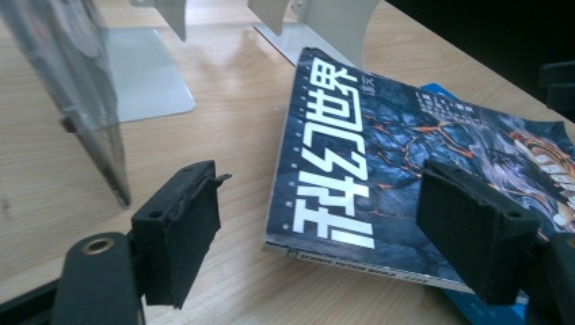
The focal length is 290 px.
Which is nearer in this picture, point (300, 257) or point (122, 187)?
point (300, 257)

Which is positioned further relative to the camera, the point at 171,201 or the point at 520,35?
the point at 520,35

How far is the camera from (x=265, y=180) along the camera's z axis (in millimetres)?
217

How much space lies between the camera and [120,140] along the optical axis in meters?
0.199

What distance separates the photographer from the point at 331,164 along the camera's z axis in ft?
0.564

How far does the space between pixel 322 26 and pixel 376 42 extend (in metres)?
0.104

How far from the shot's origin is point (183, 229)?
0.236 ft

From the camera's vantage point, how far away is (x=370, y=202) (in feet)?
0.522

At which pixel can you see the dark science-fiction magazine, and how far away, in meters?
(380,163), 0.182 meters

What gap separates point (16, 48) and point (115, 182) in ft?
0.616

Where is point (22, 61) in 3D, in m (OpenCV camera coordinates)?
(-0.213, -0.081, 0.234)

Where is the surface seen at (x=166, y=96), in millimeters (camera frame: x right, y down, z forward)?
(-103, -55, 248)

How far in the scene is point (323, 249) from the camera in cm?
13.3

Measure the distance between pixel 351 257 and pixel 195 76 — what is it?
224 millimetres

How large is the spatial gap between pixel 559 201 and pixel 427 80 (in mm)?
255

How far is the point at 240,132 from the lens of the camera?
0.802 ft

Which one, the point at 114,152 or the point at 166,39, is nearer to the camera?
the point at 114,152

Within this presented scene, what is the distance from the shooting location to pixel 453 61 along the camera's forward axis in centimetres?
48.6
